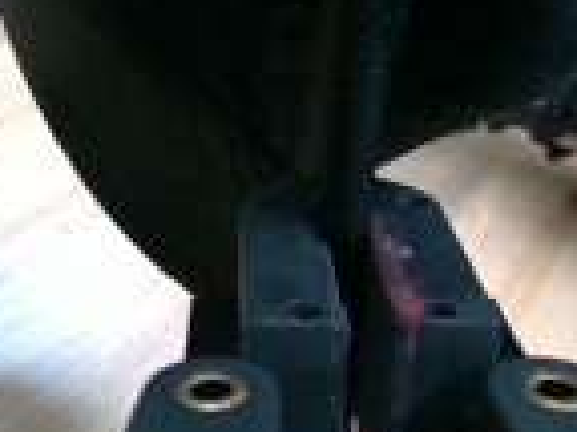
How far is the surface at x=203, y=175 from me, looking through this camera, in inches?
Estimated at 6.2 in.
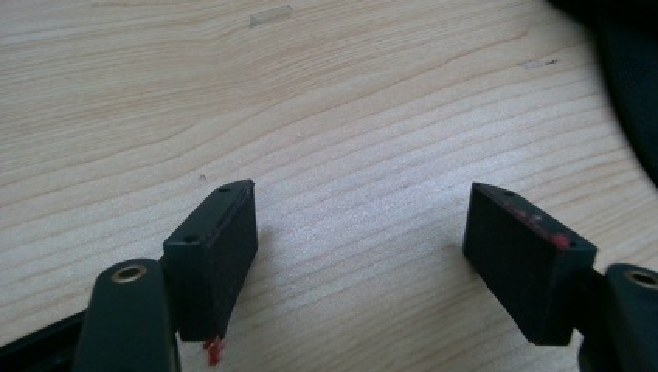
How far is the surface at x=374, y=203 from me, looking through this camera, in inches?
Estimated at 4.6 in.
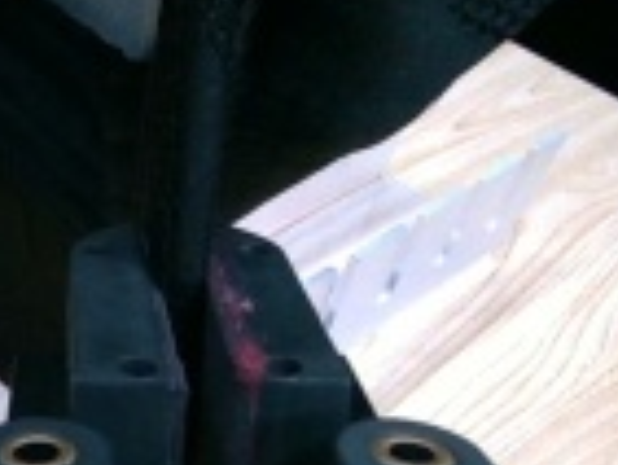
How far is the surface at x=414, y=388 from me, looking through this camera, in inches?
Estimated at 14.5 in.
